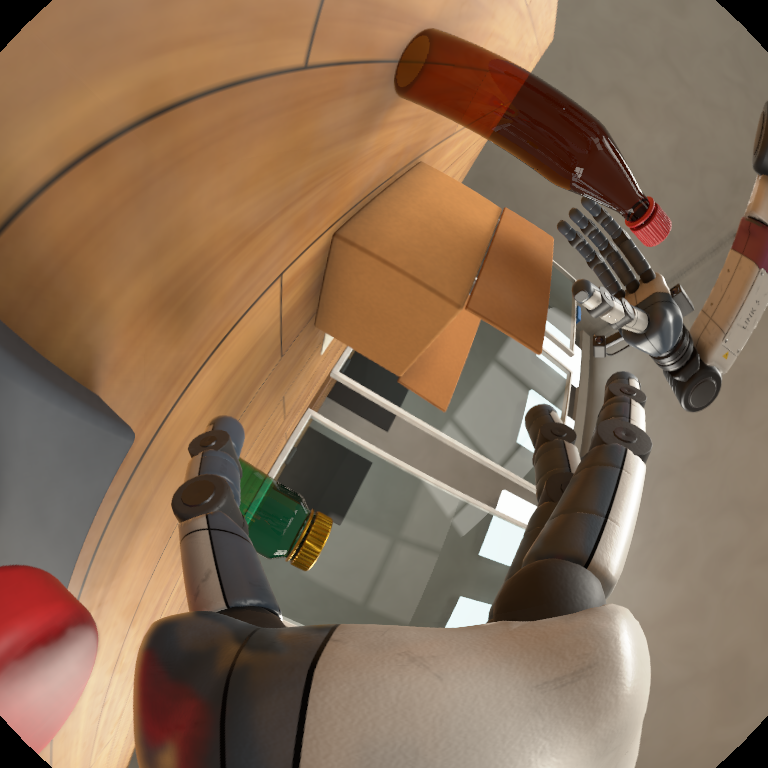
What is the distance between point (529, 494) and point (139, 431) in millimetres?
2857

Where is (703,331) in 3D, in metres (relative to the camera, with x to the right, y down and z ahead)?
(0.373, -0.061, 0.212)

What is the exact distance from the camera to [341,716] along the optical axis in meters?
0.02

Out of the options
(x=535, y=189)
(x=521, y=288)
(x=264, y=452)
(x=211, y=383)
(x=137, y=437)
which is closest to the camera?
(x=137, y=437)

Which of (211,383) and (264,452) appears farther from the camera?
(264,452)

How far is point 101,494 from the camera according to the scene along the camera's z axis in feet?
0.22

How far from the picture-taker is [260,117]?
0.08m

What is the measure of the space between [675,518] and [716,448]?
57.9 centimetres

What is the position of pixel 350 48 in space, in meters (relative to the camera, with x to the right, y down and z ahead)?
(-0.015, -0.152, 0.077)

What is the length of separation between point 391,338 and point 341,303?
6.5 cm

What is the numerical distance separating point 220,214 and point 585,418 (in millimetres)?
3605

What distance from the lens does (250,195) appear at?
0.356 ft

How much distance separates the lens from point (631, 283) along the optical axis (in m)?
0.24

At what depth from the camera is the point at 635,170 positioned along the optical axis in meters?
1.61

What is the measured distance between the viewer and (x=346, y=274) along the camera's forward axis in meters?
0.27

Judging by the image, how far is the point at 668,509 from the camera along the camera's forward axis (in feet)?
4.54

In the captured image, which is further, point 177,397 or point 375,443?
point 375,443

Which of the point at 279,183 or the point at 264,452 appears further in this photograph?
the point at 264,452

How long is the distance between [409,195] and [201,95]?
281 mm

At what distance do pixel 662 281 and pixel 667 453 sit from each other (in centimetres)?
249.1

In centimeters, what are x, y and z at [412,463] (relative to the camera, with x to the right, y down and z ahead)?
(21.1, 58.8, 220.3)

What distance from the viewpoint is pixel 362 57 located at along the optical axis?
8.9cm

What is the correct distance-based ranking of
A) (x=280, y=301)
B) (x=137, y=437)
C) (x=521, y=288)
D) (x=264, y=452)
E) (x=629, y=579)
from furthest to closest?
(x=629, y=579), (x=264, y=452), (x=521, y=288), (x=280, y=301), (x=137, y=437)
